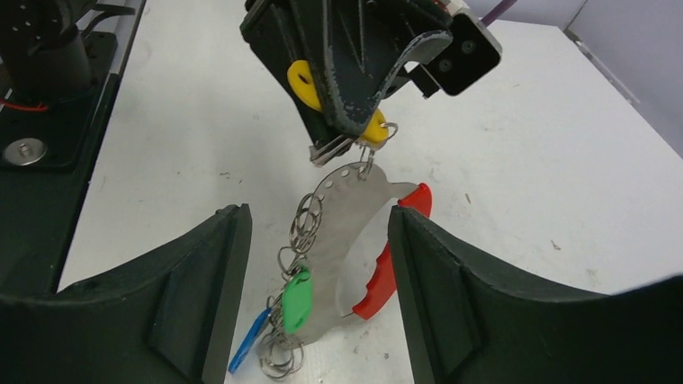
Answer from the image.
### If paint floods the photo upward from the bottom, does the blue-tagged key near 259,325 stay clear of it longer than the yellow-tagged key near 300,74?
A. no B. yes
A. no

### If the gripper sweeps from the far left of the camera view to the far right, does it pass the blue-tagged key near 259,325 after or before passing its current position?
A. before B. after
A. before

